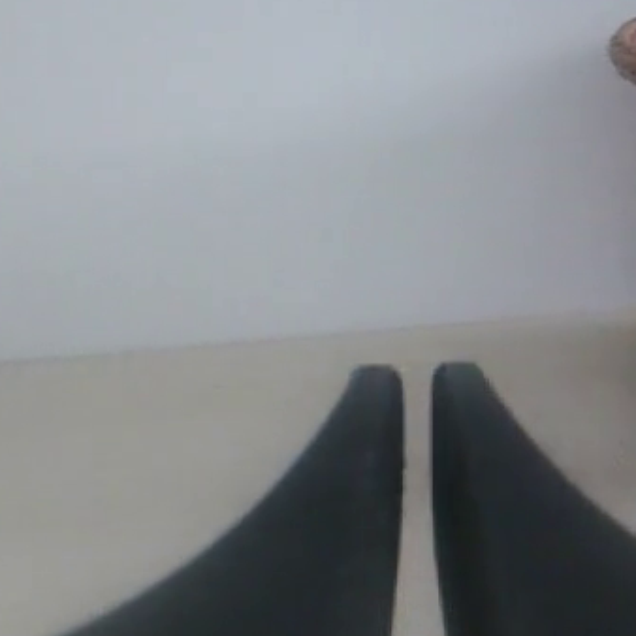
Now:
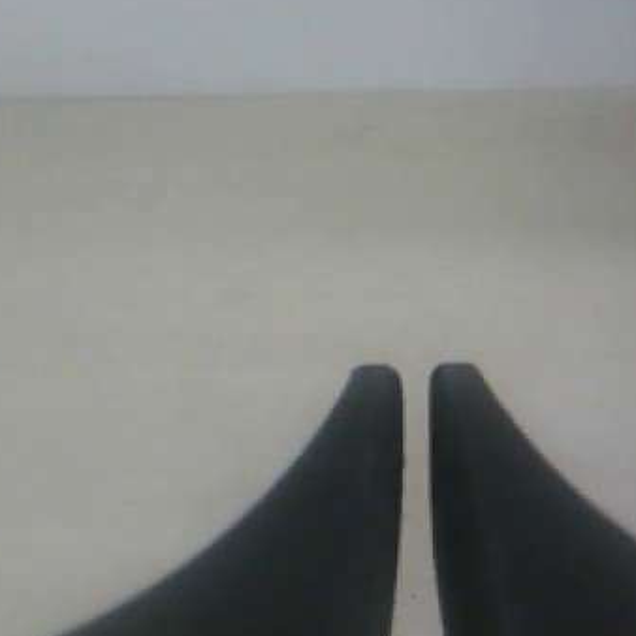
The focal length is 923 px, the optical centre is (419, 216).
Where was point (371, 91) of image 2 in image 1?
[237, 347]
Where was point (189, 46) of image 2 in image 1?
[46, 318]
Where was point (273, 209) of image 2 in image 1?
[136, 498]
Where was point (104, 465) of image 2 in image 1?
out of view
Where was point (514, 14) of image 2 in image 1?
[372, 265]
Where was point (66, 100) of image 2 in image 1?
out of view
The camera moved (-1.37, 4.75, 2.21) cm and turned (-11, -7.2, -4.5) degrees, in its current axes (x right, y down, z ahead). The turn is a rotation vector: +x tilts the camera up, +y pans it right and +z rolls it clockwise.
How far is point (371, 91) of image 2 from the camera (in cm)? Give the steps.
Same point in image 1: (237, 347)
Lens distortion: small
Without the rotation = (237, 347) rotated by (11, 7.2, 4.5) degrees = (354, 158)
Shift in y = 158 - 91 = 67 px
Pixels from centre = 158 - 216 = -58 px
Depth = (focal length * move down - pixels from centre * move ahead) / shift = (923 * 4.75 - (-58) * 2.21) / 67 = (4384.25 - (-128.18)) / 67 = 4512.43 / 67 = 67.3 cm
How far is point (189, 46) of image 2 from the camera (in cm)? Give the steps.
Same point in image 1: (46, 318)
Lens distortion: small
Without the rotation = (46, 318) rotated by (11, 7.2, 4.5) degrees = (176, 116)
Shift in y = 116 - 46 = 70 px
Pixels from centre = 116 - 216 = -100 px
Depth = (focal length * move down - pixels from centre * move ahead) / shift = (923 * 4.75 - (-100) * 2.21) / 70 = (4384.25 - (-221)) / 70 = 4605.25 / 70 = 65.8 cm
